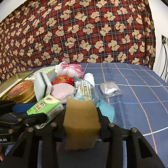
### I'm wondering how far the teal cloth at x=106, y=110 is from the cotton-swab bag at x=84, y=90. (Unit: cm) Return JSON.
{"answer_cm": 6.5}

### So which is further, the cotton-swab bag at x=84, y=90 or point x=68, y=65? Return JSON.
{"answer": "point x=68, y=65"}

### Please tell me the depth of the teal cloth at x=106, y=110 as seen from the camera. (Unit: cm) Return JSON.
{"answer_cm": 13.3}

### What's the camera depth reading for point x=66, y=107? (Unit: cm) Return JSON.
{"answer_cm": 10.2}

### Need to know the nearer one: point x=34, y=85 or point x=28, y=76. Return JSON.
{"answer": "point x=34, y=85"}

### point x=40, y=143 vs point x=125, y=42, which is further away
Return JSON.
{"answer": "point x=125, y=42"}

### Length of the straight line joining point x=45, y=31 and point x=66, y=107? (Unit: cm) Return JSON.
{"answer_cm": 56.0}

